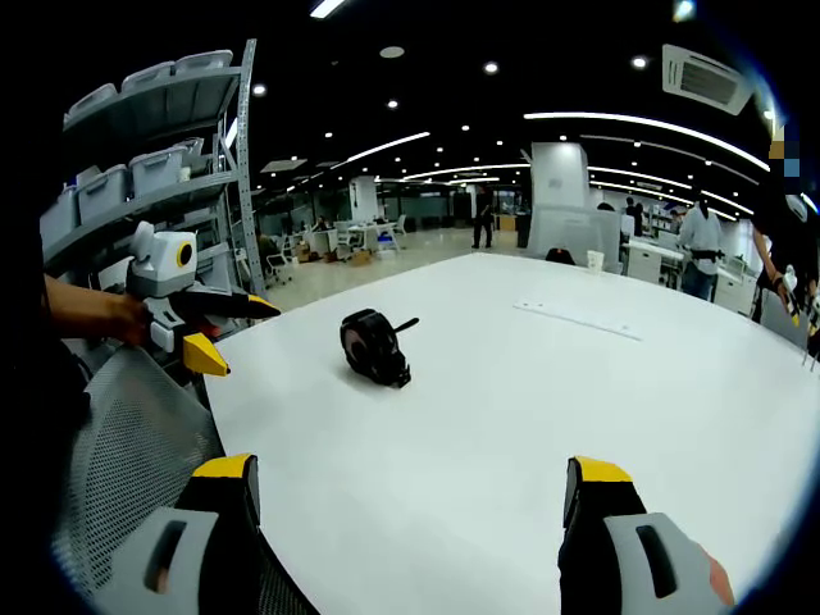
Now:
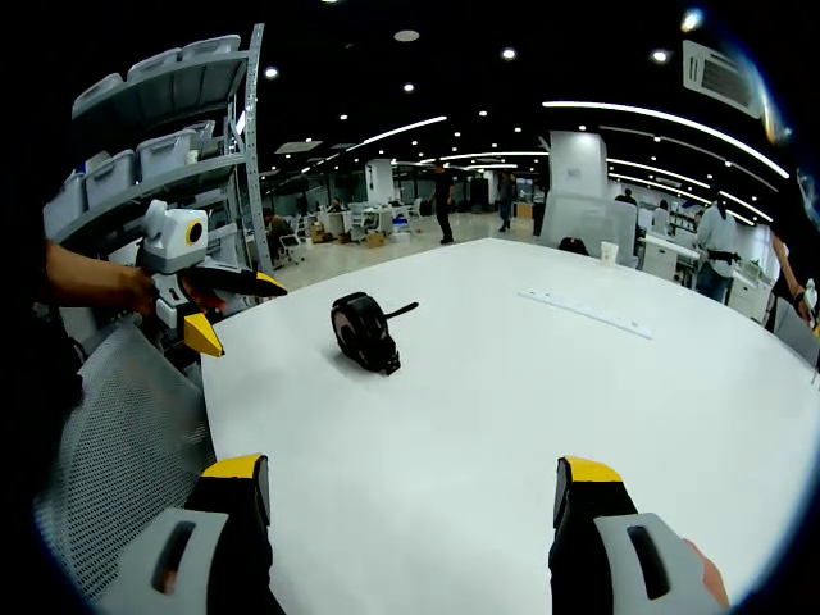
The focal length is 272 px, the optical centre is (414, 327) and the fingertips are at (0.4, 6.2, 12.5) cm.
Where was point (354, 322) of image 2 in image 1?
[365, 338]
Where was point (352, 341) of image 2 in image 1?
[364, 356]
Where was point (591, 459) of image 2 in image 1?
[601, 459]
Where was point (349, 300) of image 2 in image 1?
[359, 317]
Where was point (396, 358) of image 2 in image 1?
[407, 371]
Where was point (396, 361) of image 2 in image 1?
[407, 374]
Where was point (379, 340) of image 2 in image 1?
[391, 354]
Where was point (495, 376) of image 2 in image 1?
[500, 383]
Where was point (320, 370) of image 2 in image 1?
[330, 386]
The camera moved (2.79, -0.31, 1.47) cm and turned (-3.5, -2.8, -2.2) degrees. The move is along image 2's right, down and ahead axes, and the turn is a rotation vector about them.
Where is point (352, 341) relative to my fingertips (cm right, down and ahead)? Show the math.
Same point in image 1: (364, 356)
Lens distortion: small
Corrected for the turn = (364, 356) rotated by (3.5, 2.8, 2.2) degrees = (377, 337)
Parallax in x = 377 - 352 = 25 px
Pixels from centre = 377 - 414 = -37 px
Depth = (focal length × move right - pixels from centre × move ahead) / parallax = (272 × 2.79 - (-37) × 1.47) / 25 = (758.88 - (-54.39)) / 25 = 813.27 / 25 = 32.5 cm
Right of the camera = (x - centre x) × depth / focal length = (352 - 414) × 32.5 / 272 = -7.4 cm
Down from the camera = (y - centre y) × depth / focal length = (341 - 327) × 32.5 / 272 = 1.7 cm
Offset = (right, down, depth) - fingertips = (-7.4, 1.7, 32.5) - (0.4, 6.2, 12.5) = (-7.8, -4.5, 20.0) cm
Between the fingers? no
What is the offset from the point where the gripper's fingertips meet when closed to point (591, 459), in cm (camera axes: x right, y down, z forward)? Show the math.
Same point in image 1: (601, 459)
Lens distortion: too large to triangulate
Estimated depth ≈ 18.9 cm
Right of the camera ≈ 16.2 cm
Down from the camera ≈ 12.1 cm
Offset = (right, down, depth) - fingertips = (16.2, 12.1, 18.9) - (0.4, 6.2, 12.5) = (15.8, 5.9, 6.4) cm
Between the fingers? no
